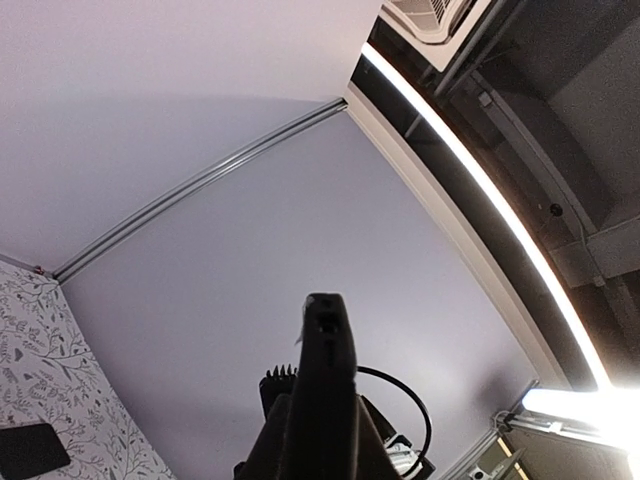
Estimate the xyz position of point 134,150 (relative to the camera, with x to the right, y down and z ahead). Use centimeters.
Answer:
(-35.0, -16.3, 57.8)

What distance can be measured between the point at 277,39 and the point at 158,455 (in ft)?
2.954

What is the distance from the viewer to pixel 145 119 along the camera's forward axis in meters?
0.530

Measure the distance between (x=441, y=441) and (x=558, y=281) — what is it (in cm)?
167.3

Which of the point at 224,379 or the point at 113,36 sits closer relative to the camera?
the point at 113,36

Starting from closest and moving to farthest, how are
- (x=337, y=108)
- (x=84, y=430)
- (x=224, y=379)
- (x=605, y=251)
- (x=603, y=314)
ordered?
1. (x=84, y=430)
2. (x=224, y=379)
3. (x=337, y=108)
4. (x=605, y=251)
5. (x=603, y=314)

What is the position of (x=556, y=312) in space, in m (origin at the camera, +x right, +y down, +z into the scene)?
(2.037, 0.654, 2.366)

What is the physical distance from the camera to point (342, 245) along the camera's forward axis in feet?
2.831

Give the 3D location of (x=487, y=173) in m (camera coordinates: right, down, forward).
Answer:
(1.084, -0.395, 1.966)

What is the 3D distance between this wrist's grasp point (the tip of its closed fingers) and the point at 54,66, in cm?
48.3

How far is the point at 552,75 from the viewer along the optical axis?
1.882m

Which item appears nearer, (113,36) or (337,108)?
(113,36)

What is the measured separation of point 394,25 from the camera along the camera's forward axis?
193.8cm

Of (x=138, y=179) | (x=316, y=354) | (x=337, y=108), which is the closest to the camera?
(x=316, y=354)

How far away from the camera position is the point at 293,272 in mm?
823

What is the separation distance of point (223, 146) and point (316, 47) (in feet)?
1.070

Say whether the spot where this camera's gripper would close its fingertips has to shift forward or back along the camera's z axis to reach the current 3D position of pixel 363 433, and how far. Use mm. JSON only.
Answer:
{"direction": "back", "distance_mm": 23}

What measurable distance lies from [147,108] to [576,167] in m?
2.598

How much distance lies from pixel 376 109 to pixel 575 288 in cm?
217.8

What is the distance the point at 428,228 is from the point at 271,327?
499 millimetres

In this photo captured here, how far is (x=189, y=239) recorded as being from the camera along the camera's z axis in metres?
0.805

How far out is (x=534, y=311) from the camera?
2.487 meters

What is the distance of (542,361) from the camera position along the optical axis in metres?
2.334

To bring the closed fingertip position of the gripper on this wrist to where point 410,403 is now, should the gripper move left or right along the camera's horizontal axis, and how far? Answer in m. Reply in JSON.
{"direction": "right", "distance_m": 0.232}

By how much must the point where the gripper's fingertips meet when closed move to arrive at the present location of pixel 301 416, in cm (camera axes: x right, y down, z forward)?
(-0.4, -1.2, -2.6)

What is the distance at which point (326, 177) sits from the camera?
2.990 feet

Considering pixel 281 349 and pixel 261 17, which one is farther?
pixel 281 349
